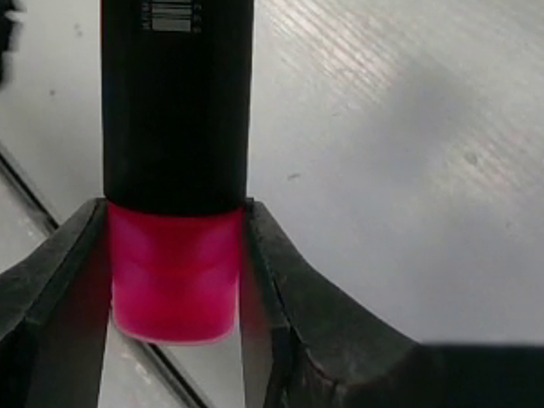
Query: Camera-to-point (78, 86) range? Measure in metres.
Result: The distance between the lens and point (78, 86) is 0.405 m.
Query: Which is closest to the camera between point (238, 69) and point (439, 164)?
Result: Measured from the camera, the closer of point (238, 69) and point (439, 164) is point (238, 69).
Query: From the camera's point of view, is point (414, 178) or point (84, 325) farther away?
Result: Checking point (84, 325) against point (414, 178), the farther from the camera turns out to be point (414, 178).
